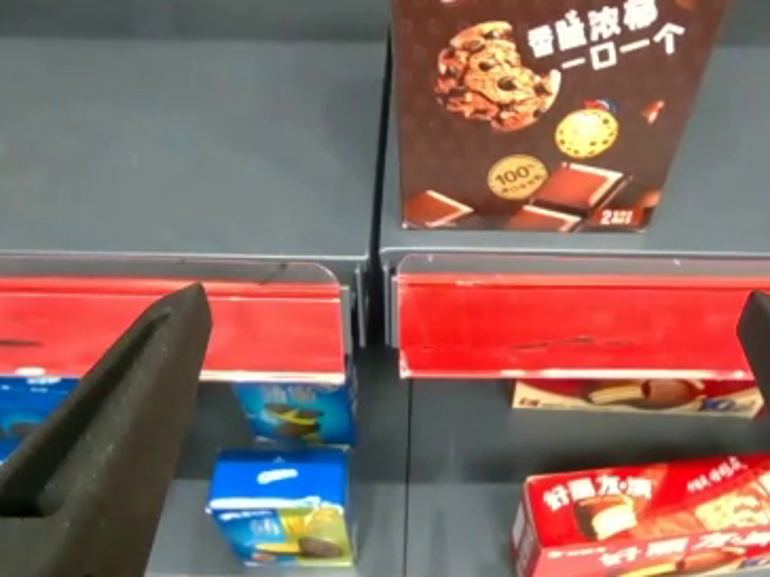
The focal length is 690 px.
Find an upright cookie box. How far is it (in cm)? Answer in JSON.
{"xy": [567, 89], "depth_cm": 20.6}
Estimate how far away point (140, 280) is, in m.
0.259
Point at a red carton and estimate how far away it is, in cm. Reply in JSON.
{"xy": [667, 523], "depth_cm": 49.3}
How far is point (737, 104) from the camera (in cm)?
29.8
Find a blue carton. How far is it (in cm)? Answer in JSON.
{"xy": [282, 506], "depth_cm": 48.6}
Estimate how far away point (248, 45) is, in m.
0.340
